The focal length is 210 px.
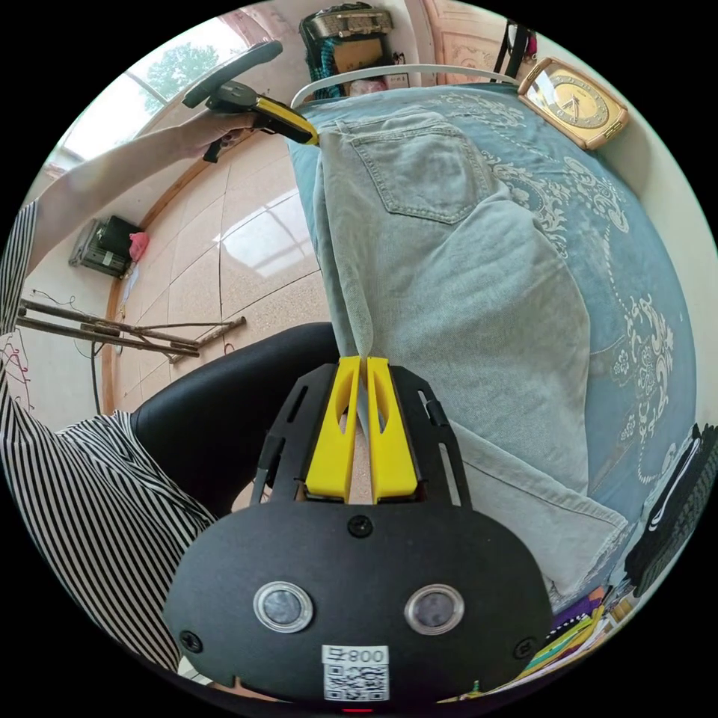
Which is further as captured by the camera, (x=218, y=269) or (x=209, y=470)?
(x=218, y=269)

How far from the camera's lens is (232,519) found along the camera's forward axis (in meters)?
0.043

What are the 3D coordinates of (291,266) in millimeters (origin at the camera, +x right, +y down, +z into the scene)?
(-374, -516, 988)

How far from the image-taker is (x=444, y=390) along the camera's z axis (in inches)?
9.13

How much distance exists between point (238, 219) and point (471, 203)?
1539mm

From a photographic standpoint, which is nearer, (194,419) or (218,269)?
(194,419)

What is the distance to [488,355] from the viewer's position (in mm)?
215

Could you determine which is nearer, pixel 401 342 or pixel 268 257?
pixel 401 342

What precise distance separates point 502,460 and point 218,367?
1.251 ft

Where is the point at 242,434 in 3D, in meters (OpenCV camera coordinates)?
(-0.156, 0.087, 0.240)

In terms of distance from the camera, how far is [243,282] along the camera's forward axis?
103.4 cm

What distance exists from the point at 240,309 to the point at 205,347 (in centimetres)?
34.1

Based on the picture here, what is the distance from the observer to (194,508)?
0.186 m

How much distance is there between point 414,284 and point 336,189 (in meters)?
0.193

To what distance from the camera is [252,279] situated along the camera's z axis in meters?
1.024

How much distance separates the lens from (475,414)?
225 millimetres

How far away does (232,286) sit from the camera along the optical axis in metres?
1.045

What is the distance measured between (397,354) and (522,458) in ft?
0.685

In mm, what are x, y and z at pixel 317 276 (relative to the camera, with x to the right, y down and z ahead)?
(-224, -438, 960)

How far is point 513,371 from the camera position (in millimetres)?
211

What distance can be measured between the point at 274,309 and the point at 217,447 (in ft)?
2.942
